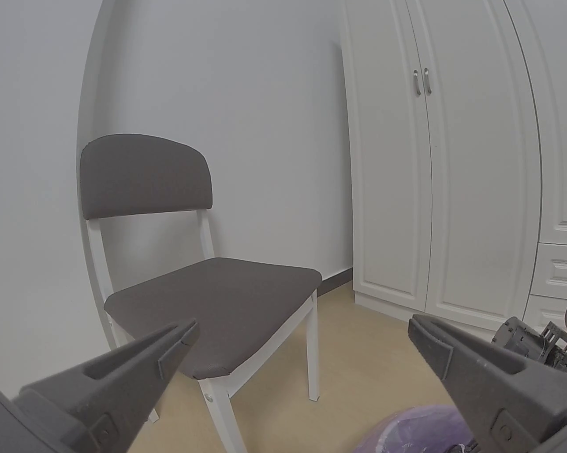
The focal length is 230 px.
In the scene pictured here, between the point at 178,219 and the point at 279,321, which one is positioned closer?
the point at 279,321

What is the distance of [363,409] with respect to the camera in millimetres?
546

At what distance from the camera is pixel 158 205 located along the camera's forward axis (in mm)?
542

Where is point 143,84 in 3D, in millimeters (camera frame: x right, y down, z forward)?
(-517, -503, 662)

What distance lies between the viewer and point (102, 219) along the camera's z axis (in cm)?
64.9

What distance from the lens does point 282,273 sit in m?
0.55

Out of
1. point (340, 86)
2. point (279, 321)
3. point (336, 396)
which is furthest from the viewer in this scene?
point (340, 86)

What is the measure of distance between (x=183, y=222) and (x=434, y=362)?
0.88 m

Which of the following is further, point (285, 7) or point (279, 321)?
point (285, 7)

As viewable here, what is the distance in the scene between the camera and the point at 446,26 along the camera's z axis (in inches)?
21.46

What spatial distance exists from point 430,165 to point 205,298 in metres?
0.86

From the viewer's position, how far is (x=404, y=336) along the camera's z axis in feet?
2.75

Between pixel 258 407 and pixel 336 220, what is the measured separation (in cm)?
102.2

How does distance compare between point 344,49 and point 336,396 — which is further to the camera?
point 344,49

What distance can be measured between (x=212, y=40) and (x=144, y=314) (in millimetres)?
1033

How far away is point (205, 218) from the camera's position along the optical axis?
2.352ft

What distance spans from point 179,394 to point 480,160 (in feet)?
4.22

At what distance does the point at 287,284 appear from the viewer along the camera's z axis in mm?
482

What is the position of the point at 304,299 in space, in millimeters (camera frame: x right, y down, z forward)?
(41, 146, 446)

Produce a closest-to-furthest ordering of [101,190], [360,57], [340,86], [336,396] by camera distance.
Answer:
[101,190]
[336,396]
[360,57]
[340,86]

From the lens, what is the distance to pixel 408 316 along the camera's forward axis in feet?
3.01

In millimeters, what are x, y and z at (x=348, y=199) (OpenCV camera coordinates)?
(410, -170, 1389)

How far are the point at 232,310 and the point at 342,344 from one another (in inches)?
27.00
